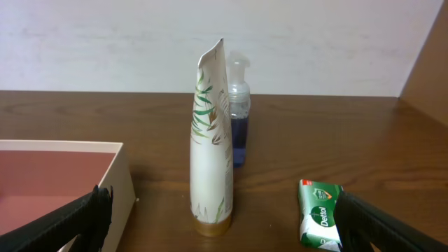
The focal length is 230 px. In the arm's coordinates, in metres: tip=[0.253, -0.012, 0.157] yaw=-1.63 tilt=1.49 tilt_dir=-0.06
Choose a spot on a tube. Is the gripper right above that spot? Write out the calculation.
Tube: pixel (211, 141)
Going straight down, the gripper lands: below the picture
Error right in the picture ≈ -0.010 m
Error up in the picture ≈ 0.102 m
Picture right, in the arm's axes = (cos(yaw), sin(yaw)) = (cos(-1.63), sin(-1.63)) = (-0.059, -0.998)
Picture up, in the arm's axes = (-sin(yaw), cos(yaw)) = (0.998, -0.059)
Move = error right × picture right + error up × picture up = -0.010 × (-0.059, -0.998) + 0.102 × (0.998, -0.059) = (0.102, 0.004) m
Target = tip + move = (0.253, -0.012) + (0.102, 0.004) = (0.355, -0.008) m
Distance to move = √(0.102² + 0.004²) = 0.102 m
Lined up (within 0.02 m)? 0.102 ≥ 0.02, so no
